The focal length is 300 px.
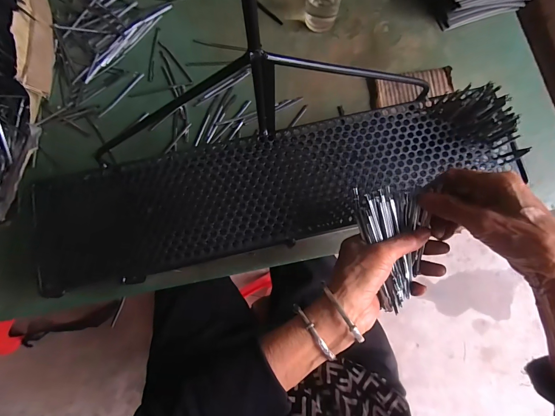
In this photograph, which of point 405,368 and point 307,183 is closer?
point 307,183

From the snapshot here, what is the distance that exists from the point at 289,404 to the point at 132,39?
58.3cm

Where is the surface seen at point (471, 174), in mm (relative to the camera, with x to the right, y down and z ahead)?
(184, -32, 283)

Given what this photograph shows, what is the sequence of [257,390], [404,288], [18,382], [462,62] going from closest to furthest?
[257,390]
[404,288]
[462,62]
[18,382]

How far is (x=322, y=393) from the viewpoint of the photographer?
1.180ft

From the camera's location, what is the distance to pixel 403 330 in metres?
0.99

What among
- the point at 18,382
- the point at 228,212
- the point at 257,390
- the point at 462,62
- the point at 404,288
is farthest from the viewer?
the point at 18,382

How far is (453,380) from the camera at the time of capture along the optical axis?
3.208ft

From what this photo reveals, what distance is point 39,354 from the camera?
963 mm

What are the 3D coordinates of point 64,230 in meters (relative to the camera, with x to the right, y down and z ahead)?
(-0.286, 0.031, 0.400)

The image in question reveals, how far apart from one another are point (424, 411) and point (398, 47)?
105.0 centimetres

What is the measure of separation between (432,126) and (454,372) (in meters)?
0.96

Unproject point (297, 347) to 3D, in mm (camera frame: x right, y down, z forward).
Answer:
(18, 125, 266)

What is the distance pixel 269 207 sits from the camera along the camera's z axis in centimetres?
37.0

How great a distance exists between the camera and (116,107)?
1.587 ft

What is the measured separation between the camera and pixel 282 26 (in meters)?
0.51

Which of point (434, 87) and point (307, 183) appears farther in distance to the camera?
point (434, 87)

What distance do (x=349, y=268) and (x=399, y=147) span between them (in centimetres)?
18.8

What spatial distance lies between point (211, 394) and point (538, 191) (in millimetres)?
535

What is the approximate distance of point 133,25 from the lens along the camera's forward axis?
507 mm

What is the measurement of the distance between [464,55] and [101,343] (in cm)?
122.7

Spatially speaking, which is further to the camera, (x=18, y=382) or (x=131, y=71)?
(x=18, y=382)

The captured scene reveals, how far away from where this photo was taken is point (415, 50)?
1.633ft
